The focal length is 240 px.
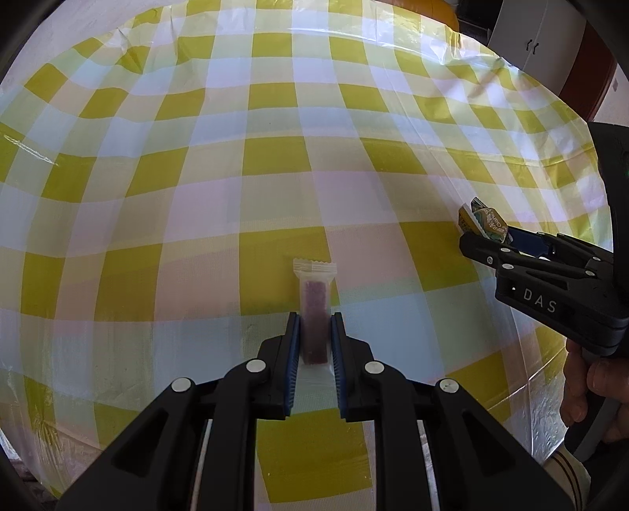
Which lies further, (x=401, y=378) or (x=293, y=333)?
(x=293, y=333)

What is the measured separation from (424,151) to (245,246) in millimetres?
213

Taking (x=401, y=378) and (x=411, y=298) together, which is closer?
(x=401, y=378)

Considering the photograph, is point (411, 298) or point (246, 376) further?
point (411, 298)

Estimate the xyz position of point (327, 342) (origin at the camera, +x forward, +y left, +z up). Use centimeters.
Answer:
(11.5, -0.6, -4.0)

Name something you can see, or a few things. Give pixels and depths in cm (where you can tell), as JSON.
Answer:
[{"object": "white cabinet", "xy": [527, 35]}, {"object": "yellow checked tablecloth", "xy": [274, 157], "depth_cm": 19.2}, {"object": "packet", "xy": [483, 219], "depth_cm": 15.9}, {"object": "clear-wrapped purple snack bar", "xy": [313, 302]}]

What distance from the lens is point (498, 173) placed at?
0.232m

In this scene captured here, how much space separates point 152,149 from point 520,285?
0.310 meters

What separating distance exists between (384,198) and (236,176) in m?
0.118

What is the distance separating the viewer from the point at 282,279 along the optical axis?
14.0cm

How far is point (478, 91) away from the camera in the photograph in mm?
270

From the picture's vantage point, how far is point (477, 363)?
4.89 inches

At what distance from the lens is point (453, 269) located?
0.512 ft

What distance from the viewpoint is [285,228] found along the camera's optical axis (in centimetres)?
15.8

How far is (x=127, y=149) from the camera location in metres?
0.176

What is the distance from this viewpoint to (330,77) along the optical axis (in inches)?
9.92

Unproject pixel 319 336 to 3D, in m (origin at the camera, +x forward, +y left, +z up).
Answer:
(0.115, -0.002, -0.037)

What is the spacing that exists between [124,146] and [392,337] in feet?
0.984
